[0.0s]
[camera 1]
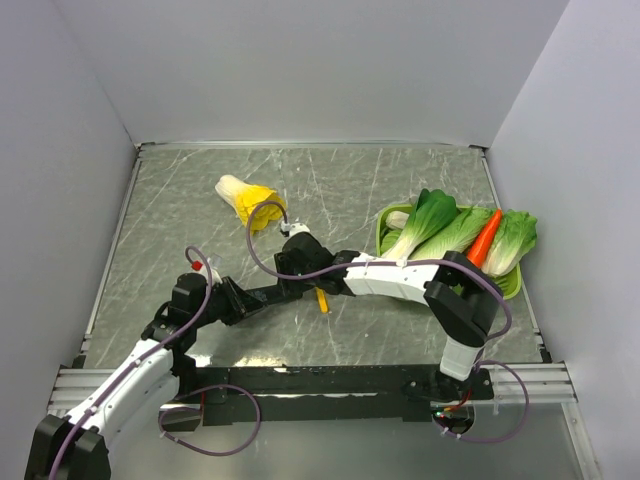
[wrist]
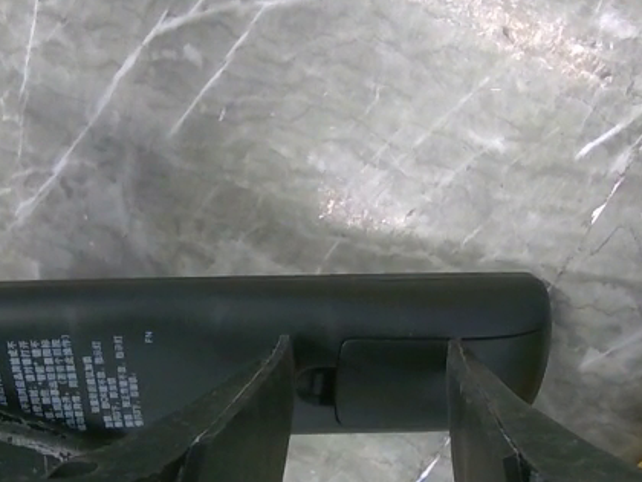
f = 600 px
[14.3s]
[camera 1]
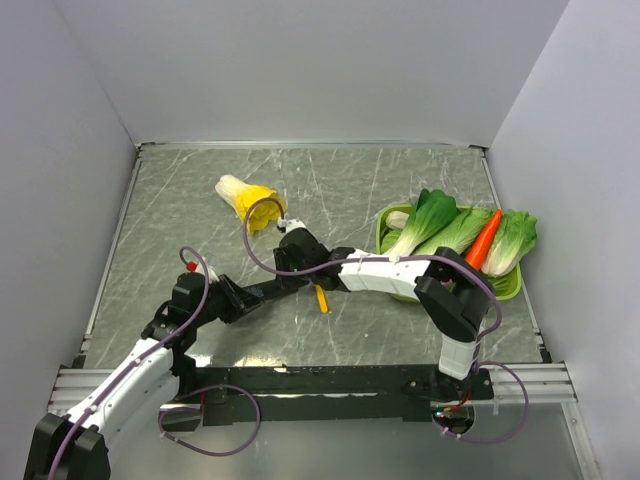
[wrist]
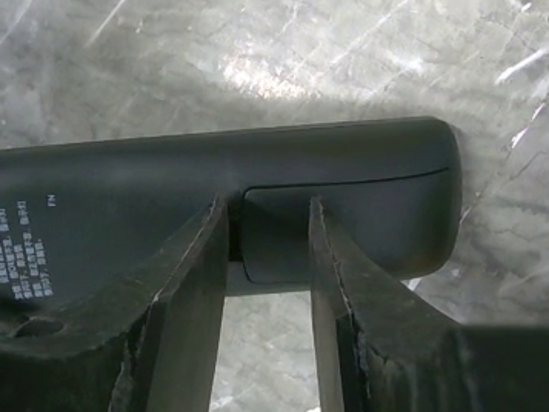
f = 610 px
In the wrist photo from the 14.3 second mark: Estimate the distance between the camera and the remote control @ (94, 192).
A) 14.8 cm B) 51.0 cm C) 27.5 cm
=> A
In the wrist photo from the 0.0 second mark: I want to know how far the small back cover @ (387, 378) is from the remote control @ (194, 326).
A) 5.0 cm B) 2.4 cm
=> A
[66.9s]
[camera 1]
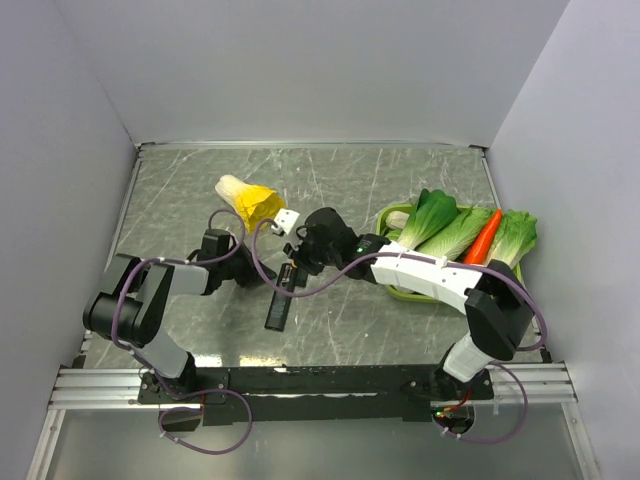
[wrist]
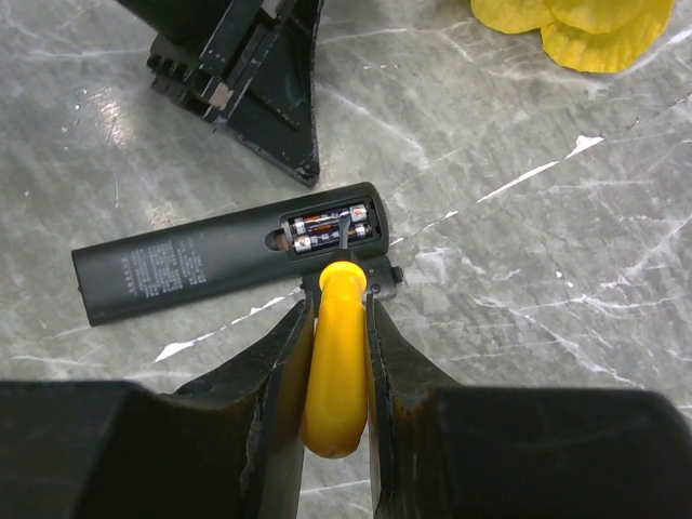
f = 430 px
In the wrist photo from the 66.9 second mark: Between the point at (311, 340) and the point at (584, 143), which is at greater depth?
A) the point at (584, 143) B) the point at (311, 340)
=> A
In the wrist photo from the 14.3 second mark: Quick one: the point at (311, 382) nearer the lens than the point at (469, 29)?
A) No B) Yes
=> A
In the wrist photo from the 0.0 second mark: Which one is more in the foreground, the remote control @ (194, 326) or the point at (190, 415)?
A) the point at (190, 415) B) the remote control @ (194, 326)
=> A
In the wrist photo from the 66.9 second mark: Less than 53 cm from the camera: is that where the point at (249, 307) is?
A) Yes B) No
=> A
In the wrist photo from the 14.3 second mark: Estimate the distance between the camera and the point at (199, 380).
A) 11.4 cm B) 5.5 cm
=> A
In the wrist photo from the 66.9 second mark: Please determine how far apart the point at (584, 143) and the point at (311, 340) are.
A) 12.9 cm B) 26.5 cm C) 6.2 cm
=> B
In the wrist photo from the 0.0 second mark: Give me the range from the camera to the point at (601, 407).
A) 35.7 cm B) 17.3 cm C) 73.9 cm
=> B
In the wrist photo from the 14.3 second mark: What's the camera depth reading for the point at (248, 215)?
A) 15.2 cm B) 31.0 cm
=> A
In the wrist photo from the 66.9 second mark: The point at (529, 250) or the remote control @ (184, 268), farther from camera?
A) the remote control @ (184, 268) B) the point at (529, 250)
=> B
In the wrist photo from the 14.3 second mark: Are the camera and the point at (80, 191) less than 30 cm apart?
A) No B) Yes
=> B
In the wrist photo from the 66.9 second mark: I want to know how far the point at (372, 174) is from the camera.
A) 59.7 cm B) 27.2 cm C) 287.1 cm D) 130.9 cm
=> B
